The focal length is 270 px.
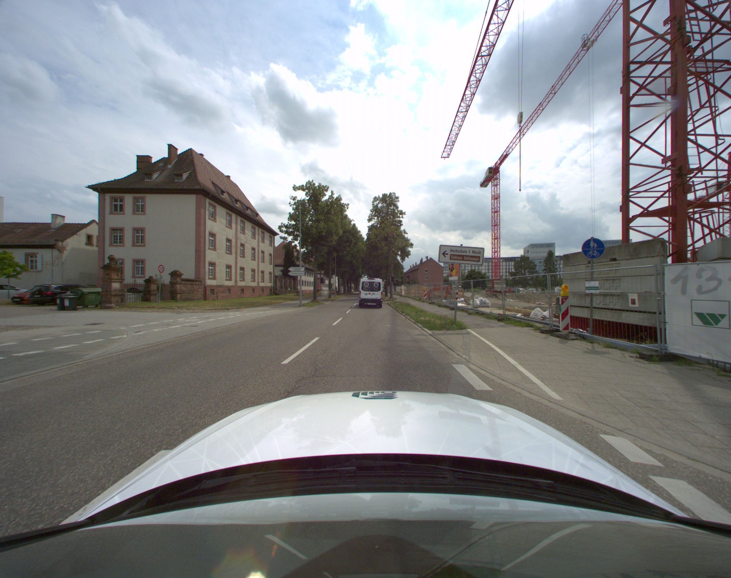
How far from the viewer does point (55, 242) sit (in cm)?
2892

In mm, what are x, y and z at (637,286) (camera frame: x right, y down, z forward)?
(8010, -27, 8210)

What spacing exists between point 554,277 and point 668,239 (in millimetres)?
3891

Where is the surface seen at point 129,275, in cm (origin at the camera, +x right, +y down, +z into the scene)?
(-2538, -125, 2876)

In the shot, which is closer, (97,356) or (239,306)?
(97,356)

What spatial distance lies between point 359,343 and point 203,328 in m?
6.71

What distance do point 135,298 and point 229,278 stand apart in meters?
14.2

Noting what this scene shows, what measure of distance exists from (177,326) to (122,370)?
21.8 feet

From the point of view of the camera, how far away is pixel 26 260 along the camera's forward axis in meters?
28.7

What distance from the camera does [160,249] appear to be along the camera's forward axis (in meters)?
28.8

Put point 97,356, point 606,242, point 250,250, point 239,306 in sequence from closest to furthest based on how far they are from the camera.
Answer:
point 97,356
point 606,242
point 239,306
point 250,250

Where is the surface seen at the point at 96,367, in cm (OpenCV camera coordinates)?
(-559, 160, 557)

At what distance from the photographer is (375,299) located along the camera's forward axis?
73.1 ft

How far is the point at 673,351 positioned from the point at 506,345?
3.12 meters

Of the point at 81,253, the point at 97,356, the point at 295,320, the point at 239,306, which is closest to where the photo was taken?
the point at 97,356

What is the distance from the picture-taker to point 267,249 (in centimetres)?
4806

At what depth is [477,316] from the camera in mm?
15175

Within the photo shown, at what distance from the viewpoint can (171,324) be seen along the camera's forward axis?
38.5 feet

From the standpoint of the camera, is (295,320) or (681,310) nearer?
(681,310)

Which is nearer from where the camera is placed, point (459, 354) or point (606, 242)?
point (459, 354)

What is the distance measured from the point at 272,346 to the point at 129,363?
295 cm

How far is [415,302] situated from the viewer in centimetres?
3003

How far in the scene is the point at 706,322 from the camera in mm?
5094
